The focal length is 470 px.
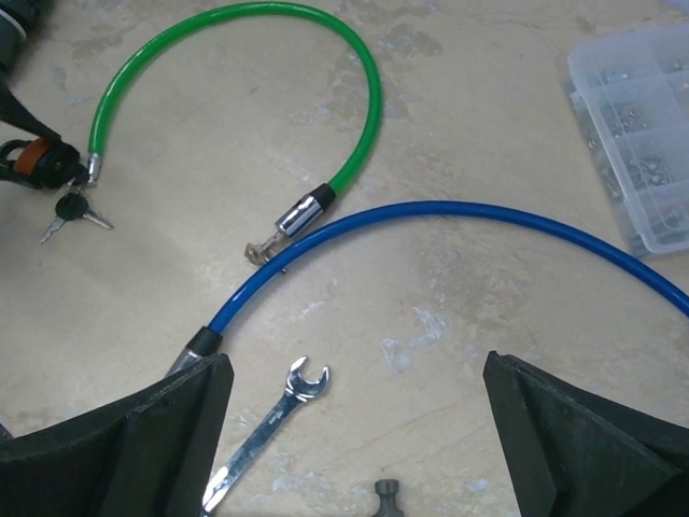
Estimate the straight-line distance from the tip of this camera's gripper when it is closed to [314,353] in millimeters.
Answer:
245

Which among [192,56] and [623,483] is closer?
[623,483]

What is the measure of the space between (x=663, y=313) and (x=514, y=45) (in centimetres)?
29.4

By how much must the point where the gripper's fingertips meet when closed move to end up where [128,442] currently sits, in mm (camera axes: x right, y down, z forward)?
(-43, 5, -63)

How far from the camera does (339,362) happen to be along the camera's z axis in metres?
0.381

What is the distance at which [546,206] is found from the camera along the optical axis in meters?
0.407

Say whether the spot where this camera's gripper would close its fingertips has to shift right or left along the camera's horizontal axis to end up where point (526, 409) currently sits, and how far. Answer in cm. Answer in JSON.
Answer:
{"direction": "right", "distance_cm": 3.9}

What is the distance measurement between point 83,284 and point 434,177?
1.092ft

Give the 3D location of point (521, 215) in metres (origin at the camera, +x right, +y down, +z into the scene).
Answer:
(0.153, -0.037, 0.397)

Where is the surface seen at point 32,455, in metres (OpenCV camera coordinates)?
(-0.044, 0.028, 0.067)

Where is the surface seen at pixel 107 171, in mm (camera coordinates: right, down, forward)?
(-232, -85, 467)

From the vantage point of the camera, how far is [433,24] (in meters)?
0.488

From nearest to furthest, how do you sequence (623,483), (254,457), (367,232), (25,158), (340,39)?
(623,483), (254,457), (367,232), (25,158), (340,39)

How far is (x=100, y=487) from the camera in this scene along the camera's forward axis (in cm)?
7.6

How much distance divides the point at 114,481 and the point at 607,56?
0.483m

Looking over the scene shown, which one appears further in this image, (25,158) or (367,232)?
(25,158)

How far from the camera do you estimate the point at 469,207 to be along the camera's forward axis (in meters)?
0.404

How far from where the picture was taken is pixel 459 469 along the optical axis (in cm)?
34.4

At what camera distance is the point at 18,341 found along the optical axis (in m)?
0.418

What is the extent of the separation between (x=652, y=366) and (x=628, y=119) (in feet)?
0.679

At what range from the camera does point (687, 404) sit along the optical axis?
0.341 m

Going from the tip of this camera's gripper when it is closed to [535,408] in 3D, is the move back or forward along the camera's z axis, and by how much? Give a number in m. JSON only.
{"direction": "back", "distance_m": 0.043}

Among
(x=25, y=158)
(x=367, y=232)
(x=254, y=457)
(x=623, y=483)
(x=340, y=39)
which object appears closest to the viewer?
(x=623, y=483)

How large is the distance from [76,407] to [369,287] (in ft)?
0.863

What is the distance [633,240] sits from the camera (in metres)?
0.382

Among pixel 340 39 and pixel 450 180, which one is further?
pixel 340 39

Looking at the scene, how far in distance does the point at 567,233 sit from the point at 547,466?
0.333 m
